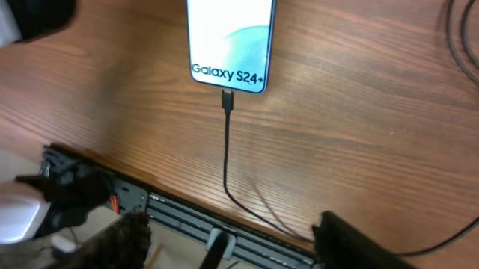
[request] Does the phone at pixel (230,23) lie closer than 0.2 m to the tips of the claw? Format: JSON
[reply] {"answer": true}
